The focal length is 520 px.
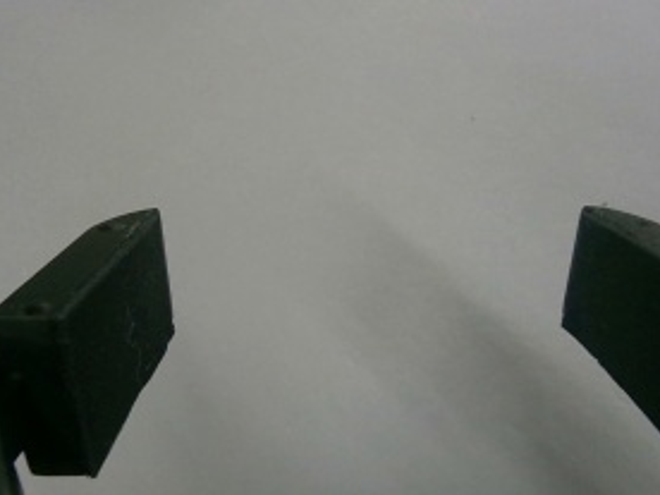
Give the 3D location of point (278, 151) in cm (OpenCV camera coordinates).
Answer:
(-1.9, -3.5, 19.1)

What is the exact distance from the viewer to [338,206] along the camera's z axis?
0.565 feet

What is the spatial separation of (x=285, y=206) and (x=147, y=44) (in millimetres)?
128

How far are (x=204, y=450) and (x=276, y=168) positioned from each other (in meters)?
0.096

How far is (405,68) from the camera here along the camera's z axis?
0.192m

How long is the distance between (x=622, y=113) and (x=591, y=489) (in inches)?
4.25

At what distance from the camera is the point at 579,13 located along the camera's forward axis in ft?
0.592

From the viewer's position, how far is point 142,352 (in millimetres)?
90

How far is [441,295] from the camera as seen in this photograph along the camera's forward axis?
5.82 inches

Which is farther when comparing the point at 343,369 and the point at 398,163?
the point at 398,163

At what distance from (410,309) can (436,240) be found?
0.023 m

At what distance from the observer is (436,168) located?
168mm

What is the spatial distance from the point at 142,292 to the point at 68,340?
0.077 ft

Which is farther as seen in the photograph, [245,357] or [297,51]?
[297,51]

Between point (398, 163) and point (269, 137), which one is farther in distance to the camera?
point (269, 137)

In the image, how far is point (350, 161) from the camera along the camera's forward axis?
7.05 inches

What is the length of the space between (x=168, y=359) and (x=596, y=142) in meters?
0.148

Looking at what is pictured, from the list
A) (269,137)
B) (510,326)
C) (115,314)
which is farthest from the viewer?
(269,137)

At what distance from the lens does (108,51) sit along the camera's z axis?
252 mm

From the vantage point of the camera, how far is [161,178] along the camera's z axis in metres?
0.202

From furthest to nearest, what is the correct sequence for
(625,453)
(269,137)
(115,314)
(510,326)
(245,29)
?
(245,29)
(269,137)
(510,326)
(625,453)
(115,314)

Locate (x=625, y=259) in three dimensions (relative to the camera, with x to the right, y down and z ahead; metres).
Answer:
(0.049, 0.002, 0.085)

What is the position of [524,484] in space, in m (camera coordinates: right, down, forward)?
(0.045, 0.055, 0.120)
